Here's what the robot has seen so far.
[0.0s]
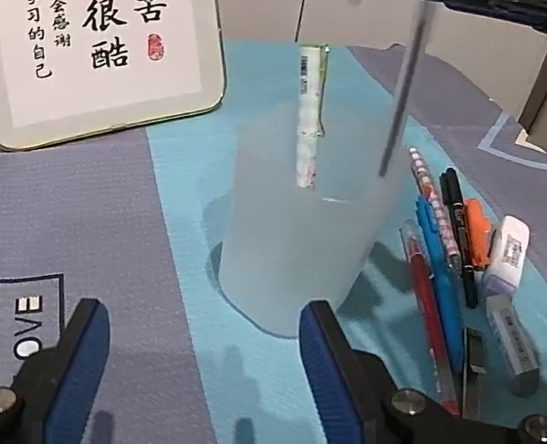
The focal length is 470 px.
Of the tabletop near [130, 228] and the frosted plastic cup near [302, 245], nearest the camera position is the frosted plastic cup.
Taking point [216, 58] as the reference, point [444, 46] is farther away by 0.386 meters.
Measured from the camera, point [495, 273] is 0.276 meters away.
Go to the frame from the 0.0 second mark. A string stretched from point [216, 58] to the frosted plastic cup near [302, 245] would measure 0.226 meters.
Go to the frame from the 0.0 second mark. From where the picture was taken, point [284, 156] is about 0.214 meters away.
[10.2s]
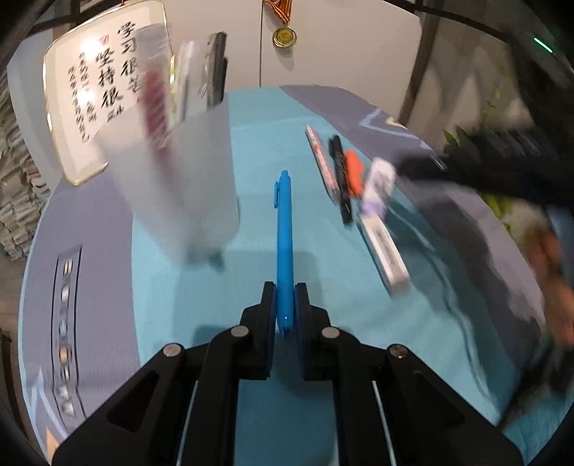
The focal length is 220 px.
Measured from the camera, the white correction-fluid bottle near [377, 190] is 0.174 meters away.
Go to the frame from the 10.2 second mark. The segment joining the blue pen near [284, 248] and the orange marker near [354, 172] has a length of 0.108 meters.
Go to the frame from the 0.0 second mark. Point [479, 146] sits 0.415 meters from the camera.
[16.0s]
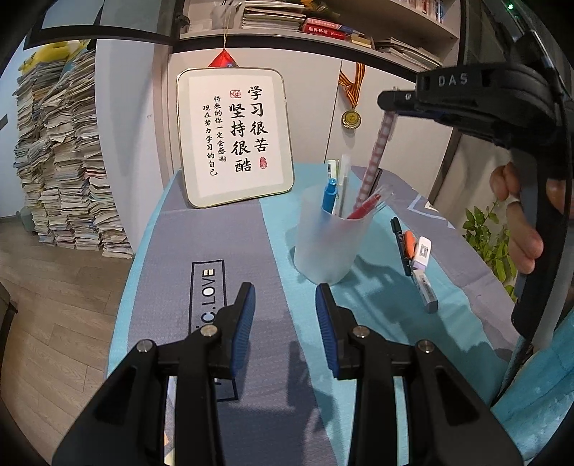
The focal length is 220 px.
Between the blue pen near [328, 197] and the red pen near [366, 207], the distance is 0.034 meters.
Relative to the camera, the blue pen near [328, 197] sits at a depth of 0.175 meters.
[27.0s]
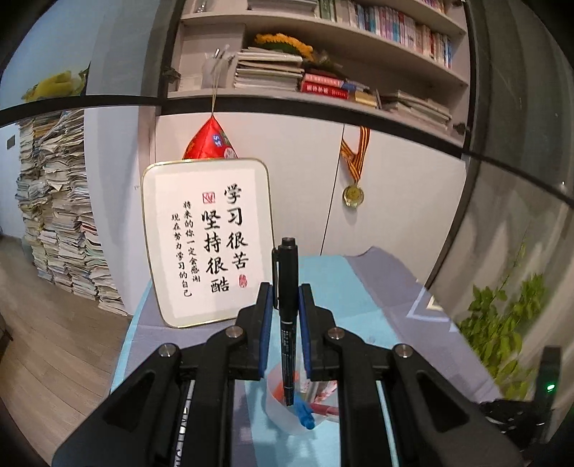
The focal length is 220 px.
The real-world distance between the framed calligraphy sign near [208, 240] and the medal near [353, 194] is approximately 0.447 meters.
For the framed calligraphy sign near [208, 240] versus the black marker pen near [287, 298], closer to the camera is the black marker pen.
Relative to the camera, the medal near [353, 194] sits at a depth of 0.604 meters.
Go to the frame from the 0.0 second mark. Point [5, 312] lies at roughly 0.204 meters from the camera.
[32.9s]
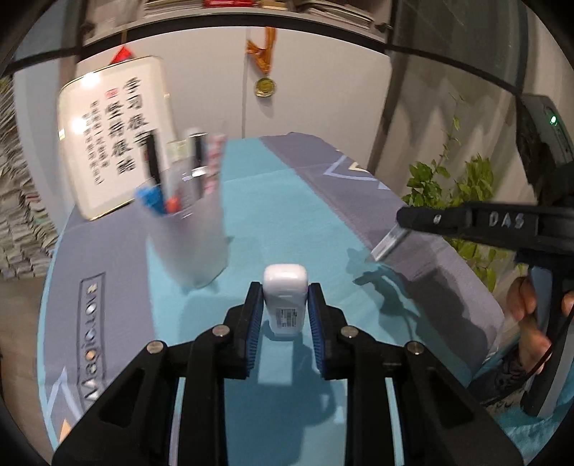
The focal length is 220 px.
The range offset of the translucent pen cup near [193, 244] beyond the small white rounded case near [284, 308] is 0.036 meters.
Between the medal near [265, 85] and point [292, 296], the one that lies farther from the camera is the medal near [265, 85].
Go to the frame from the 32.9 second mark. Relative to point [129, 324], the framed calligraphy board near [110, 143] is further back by 0.076 meters.
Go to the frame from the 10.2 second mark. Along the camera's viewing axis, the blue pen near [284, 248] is 0.138 meters out.
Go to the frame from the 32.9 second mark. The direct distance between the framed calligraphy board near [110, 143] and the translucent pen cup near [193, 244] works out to 0.252 meters.
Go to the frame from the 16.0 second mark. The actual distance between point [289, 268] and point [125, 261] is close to 0.978 meters.
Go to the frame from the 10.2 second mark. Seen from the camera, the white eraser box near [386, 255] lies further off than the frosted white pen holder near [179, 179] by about 0.053 meters.
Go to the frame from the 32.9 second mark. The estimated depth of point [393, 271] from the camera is 0.236 meters.
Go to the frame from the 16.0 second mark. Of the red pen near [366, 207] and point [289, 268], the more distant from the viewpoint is point [289, 268].
